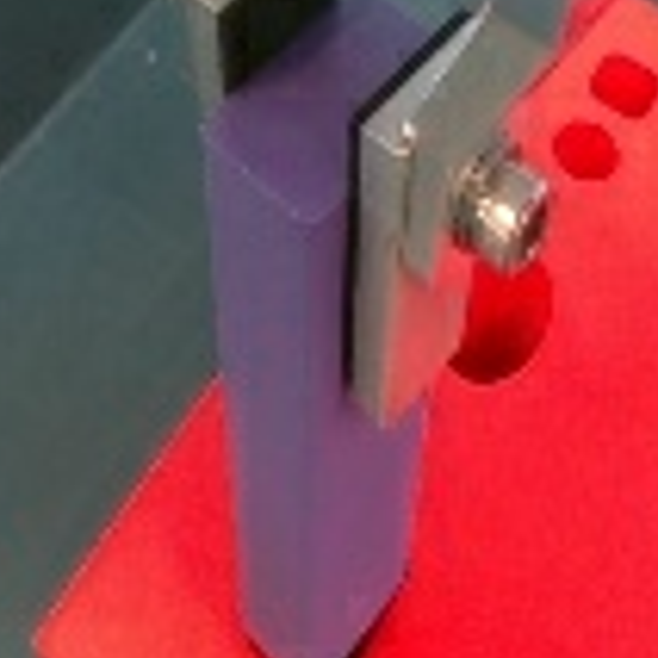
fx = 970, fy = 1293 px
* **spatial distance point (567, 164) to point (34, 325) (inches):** 6.6
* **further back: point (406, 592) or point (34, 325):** point (34, 325)
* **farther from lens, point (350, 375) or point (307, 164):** point (350, 375)
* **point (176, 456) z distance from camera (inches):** 9.0
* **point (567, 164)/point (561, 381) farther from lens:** point (567, 164)
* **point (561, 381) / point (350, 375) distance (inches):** 4.3
